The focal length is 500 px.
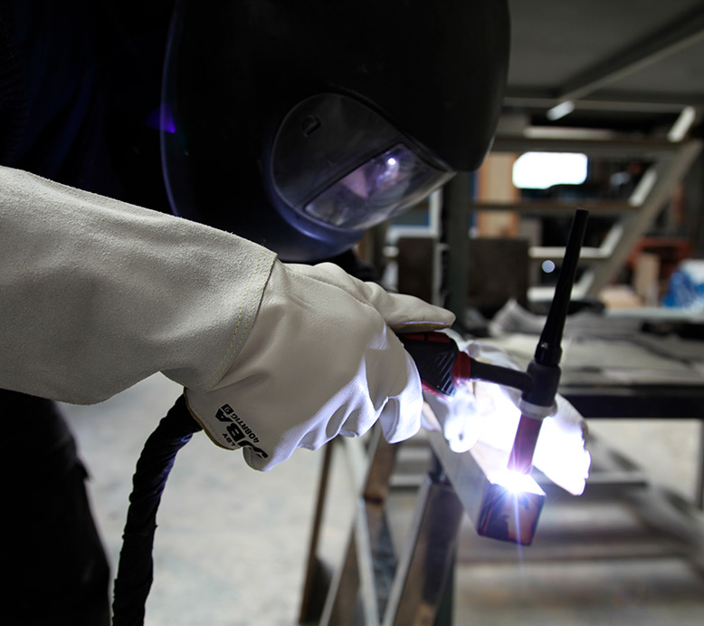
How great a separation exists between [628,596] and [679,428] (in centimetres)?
149

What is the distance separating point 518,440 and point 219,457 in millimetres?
2055

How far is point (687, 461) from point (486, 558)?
4.31 ft

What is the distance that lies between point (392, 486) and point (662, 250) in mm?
5139

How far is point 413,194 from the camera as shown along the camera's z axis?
74 centimetres

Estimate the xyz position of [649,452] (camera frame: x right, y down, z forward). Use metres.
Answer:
(1.44, 0.68, 2.46)

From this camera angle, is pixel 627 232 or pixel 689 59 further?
pixel 627 232

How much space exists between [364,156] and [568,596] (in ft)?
4.93

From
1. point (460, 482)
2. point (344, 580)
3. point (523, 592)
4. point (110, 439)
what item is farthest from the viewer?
point (110, 439)

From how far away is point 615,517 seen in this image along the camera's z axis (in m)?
1.91

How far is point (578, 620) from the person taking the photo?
1.42m

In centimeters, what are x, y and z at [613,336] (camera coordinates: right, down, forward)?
(81, 7, 157)

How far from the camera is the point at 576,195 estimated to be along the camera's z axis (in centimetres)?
617

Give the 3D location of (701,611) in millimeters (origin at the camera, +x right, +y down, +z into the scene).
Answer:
(999, 850, 1452)

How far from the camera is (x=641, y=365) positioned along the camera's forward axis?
122 centimetres

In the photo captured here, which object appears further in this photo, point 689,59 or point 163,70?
point 689,59

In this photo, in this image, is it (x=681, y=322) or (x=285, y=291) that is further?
(x=681, y=322)

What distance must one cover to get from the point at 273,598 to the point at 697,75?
7.21 feet

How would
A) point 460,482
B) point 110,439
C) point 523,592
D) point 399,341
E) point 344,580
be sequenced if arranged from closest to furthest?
point 399,341
point 460,482
point 344,580
point 523,592
point 110,439

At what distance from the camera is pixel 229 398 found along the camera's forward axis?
15.5 inches

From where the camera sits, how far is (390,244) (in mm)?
2891

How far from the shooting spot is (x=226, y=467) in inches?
87.1

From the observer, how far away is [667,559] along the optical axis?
1671mm
